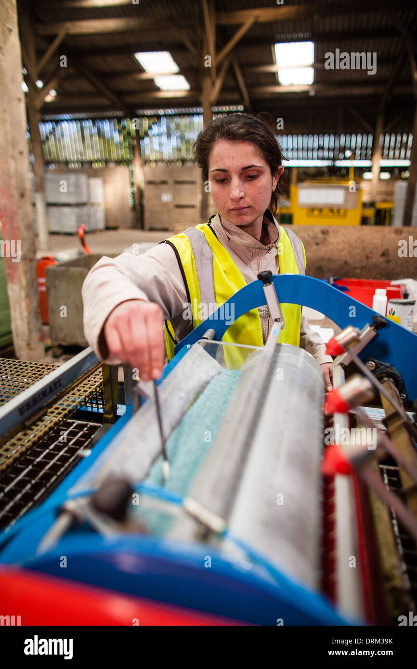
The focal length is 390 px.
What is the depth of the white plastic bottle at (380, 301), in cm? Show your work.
Edges: (382, 288), (380, 315)
Actual span ≈ 15.6 cm
Span in the image = sqrt((382 - 380)^2 + (315 - 288)^2) = 27 px
Distance = focal length * actual span / span in the image = 390 * 15.6 / 27 = 225.3 cm
